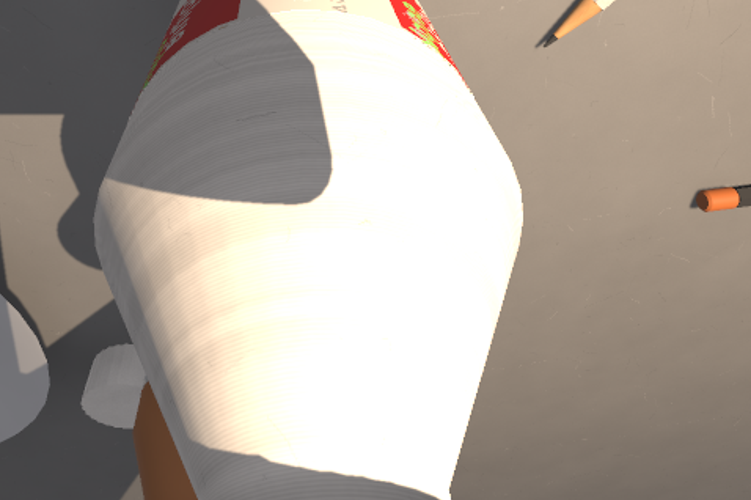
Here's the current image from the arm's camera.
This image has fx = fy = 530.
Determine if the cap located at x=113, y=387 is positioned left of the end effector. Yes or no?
yes

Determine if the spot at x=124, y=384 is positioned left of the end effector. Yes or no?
yes

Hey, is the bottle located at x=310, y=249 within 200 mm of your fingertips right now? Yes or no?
yes

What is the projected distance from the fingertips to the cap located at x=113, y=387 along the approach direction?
72 mm.

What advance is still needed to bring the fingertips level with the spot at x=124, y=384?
It's 72 mm.

